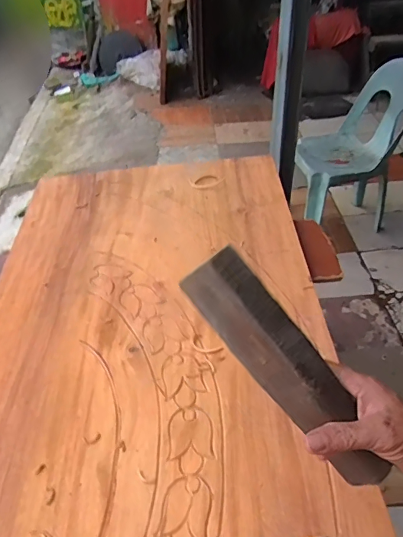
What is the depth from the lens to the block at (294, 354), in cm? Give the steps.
Edges: (202, 263), (381, 482)
Real span across the view: about 27.0 cm
Span in the image = sqrt((381 - 202)^2 + (482 - 263)^2) = 283 px
Focal length: about 440 px
Depth = focal length * real span / span in the image = 440 * 27.0 / 283 = 42.0 cm
